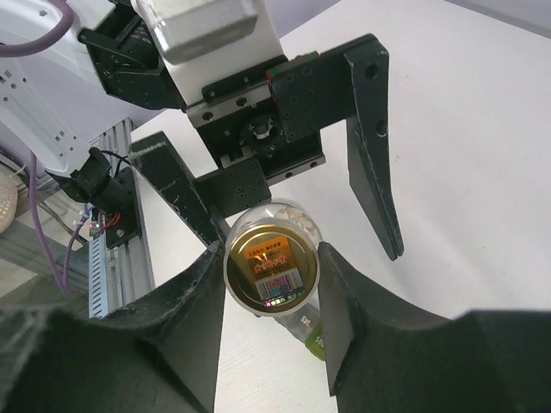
(1) Now determine: the surface at column 211, row 256 or the surface at column 102, row 235, which is farther from the camera?
Solution: the surface at column 102, row 235
(2) Tell me the distance between the camera and the surface at column 88, row 364.
Solution: about 4.4 centimetres
(3) What is the depth value of the surface at column 38, row 270?
Solution: about 106.4 centimetres
